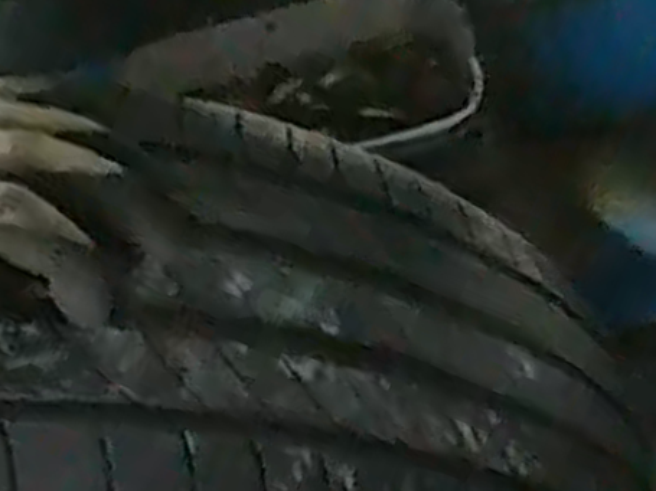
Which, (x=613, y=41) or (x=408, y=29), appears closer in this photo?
(x=408, y=29)

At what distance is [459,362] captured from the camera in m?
0.430

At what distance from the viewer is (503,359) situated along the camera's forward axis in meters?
0.447

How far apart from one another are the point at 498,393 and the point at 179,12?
0.298 m

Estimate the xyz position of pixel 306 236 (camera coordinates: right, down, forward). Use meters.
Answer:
(-0.008, -0.003, 0.429)

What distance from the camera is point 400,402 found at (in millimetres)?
400

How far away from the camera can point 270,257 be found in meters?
0.414

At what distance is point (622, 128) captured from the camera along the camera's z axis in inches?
28.39

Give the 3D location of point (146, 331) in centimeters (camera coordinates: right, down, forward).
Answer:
(-6.2, 3.1, 38.0)

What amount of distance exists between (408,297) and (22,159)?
0.155m

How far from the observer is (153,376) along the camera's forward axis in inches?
14.57

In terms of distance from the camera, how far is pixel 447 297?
17.68 inches

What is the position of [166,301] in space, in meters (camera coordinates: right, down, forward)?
(-0.056, 0.021, 0.388)

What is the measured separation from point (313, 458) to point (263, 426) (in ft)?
0.068

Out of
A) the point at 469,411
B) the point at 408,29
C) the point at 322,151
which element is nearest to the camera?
the point at 469,411

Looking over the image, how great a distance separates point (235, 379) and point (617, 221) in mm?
428

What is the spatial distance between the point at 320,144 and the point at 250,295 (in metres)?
0.094

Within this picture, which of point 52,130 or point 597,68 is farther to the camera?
point 597,68

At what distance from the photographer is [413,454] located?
39.1 cm

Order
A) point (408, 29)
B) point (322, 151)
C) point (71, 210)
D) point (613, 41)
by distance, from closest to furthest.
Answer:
point (71, 210) < point (322, 151) < point (408, 29) < point (613, 41)

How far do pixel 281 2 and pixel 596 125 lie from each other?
24.1 cm

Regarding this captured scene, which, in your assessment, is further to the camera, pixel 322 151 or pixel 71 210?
pixel 322 151

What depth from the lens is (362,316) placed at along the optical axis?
0.416 metres
